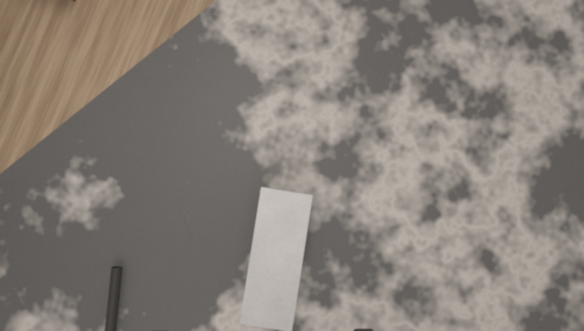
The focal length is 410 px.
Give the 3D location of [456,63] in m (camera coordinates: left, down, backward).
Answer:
(-0.105, -0.065, -0.262)

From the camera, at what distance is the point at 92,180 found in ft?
0.847

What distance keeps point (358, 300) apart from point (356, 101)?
125mm

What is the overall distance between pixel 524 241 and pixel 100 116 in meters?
0.279

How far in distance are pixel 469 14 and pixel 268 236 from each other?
19.0 cm

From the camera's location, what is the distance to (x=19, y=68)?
26.1 centimetres

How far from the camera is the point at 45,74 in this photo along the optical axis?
0.857 feet

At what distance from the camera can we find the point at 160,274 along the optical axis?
0.840ft

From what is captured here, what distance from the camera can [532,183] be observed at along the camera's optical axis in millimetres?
259

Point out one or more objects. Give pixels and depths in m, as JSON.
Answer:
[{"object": "block", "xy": [276, 259], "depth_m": 0.235}]

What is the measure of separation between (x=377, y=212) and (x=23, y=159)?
225mm

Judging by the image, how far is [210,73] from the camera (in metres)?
0.261

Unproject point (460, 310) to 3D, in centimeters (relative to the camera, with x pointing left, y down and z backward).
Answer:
(-10.5, 9.0, -25.5)

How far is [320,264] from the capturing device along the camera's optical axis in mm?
256

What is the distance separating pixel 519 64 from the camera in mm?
262
